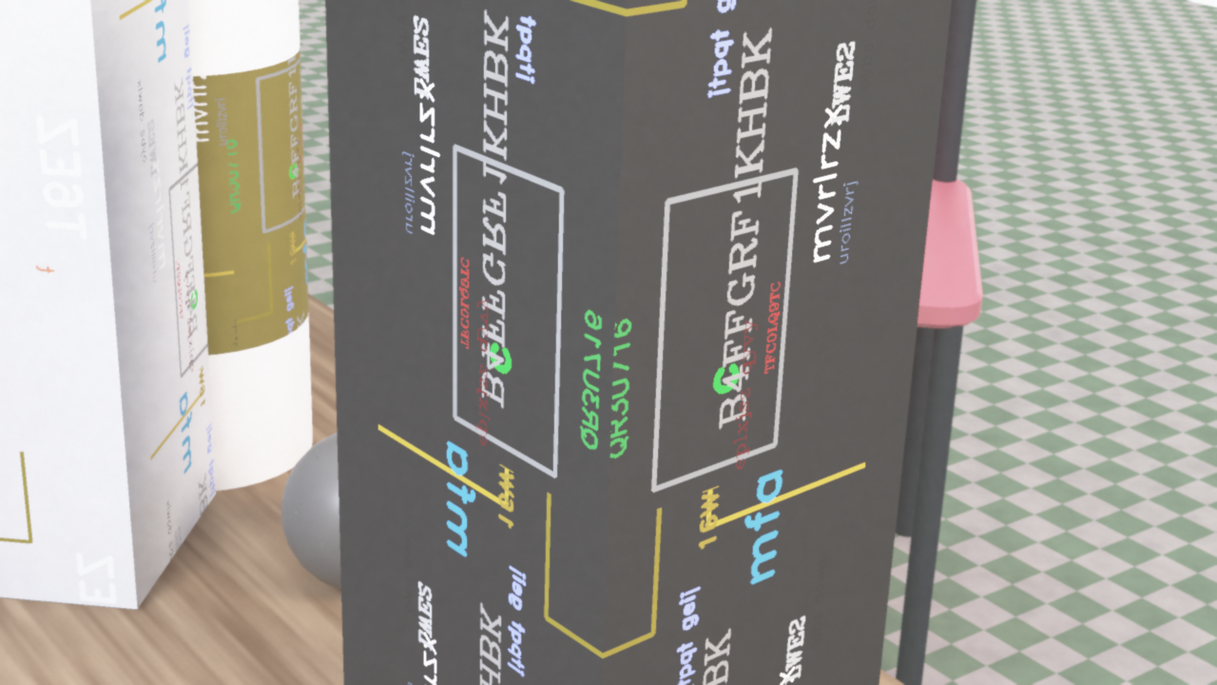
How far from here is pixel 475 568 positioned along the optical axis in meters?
0.292

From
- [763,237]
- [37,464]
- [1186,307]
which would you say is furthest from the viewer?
[1186,307]

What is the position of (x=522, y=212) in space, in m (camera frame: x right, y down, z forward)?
(-0.012, -0.019, 0.260)

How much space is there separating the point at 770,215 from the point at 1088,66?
178.27 inches

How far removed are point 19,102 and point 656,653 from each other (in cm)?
19.9

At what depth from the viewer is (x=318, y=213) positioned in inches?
130.67

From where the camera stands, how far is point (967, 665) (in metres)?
1.982

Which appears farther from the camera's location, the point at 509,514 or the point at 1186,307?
the point at 1186,307

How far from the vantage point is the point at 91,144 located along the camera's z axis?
15.32 inches

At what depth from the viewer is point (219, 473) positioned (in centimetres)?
49.0

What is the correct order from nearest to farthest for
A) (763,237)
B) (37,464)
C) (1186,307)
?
(763,237) → (37,464) → (1186,307)

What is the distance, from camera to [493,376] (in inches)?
10.85

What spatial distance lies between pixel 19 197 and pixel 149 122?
37 mm

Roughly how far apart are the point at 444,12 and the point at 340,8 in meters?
0.028

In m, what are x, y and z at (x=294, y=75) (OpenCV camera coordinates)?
(-0.082, -0.069, 0.472)

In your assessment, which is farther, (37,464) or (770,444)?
(37,464)

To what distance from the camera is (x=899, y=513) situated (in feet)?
7.358

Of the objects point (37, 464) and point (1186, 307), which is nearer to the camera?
point (37, 464)

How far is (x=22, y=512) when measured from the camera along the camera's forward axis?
0.426 m

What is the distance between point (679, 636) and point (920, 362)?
6.279ft

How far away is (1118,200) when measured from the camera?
3.553 m

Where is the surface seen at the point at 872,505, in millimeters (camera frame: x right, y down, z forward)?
(44, 27, 304)

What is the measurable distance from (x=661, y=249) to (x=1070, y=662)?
72.85 inches
